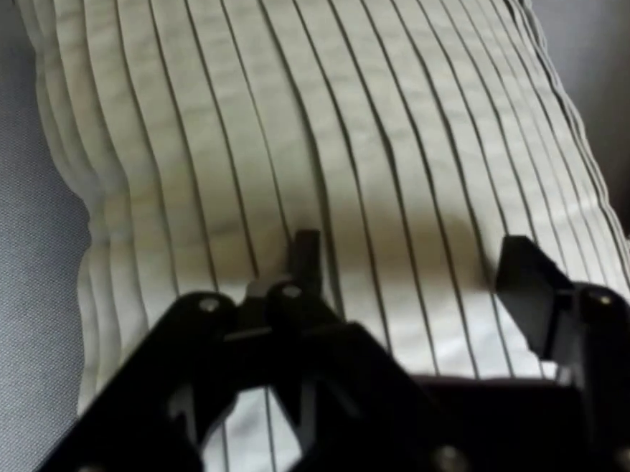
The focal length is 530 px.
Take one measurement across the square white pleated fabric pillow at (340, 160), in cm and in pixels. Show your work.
Physical span ≈ 23.0 cm
Edge pixels: (66, 180), (586, 144)
Span in the image = √((586 − 66)² + (180 − 144)²) = 521 px
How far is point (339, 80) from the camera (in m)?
0.199
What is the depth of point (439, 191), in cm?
19.4
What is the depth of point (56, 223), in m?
0.286
